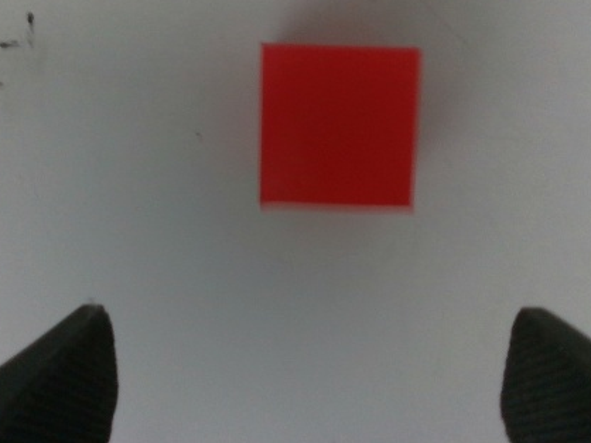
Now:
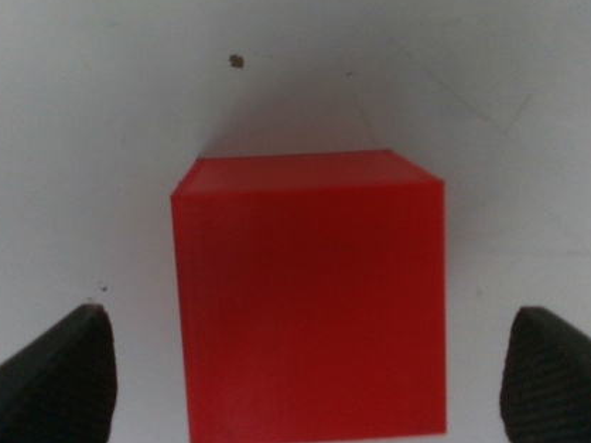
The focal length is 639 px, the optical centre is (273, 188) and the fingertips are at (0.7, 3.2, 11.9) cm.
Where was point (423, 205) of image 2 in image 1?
[409, 70]
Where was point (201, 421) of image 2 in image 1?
[270, 183]
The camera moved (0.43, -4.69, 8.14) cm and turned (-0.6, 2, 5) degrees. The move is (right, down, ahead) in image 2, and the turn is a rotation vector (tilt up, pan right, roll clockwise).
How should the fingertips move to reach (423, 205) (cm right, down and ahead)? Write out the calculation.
Match in image 1: (409, 70)
Lens distortion: small
Corrected for the turn = (409, 70) rotated by (0.6, -2, -5) degrees = (375, 53)
Shift in y = 53 − 205 = -152 px
Pixels from centre = 53 − 188 = -135 px
Depth = (focal length × move down − pixels from centre × move ahead) ÷ shift = (639 × (-4.69) − (-135) × 8.14) ÷ (-152) = (-2996.91 − (-1098.9)) ÷ (-152) = -1898.01 ÷ (-152) = 12.5 cm
Right of the camera = (x − centre x) × depth ÷ focal length = (423 − 273) × 12.5 ÷ 639 = 2.9 cm
Down from the camera = (y − centre y) × depth ÷ focal length = (205 − 188) × 12.5 ÷ 639 = 0.3 cm
Offset = (right, down, depth) − fingertips = (2.9, 0.3, 12.5) − (0.7, 3.2, 11.9) = (2.2, -2.9, 0.6) cm
Between the fingers? no
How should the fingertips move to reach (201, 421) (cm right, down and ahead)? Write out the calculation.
Match in image 1: (270, 183)
Lens distortion: small
Corrected for the turn = (270, 183) rotated by (0.6, -2, -5) degrees = (247, 178)
Shift in y = 178 − 421 = -243 px
Pixels from centre = 178 − 188 = -10 px
Depth = (focal length × move down − pixels from centre × move ahead) ÷ shift = (639 × (-4.69) − (-10) × 8.14) ÷ (-243) = (-2996.91 − (-81.4)) ÷ (-243) = -2915.51 ÷ (-243) = 12.0 cm
Right of the camera = (x − centre x) × depth ÷ focal length = (201 − 273) × 12.0 ÷ 639 = -1.4 cm
Down from the camera = (y − centre y) × depth ÷ focal length = (421 − 188) × 12.0 ÷ 639 = 4.4 cm
Offset = (right, down, depth) − fingertips = (-1.4, 4.4, 12.0) − (0.7, 3.2, 11.9) = (-2.1, 1.2, 0.1) cm
Between the fingers? maybe
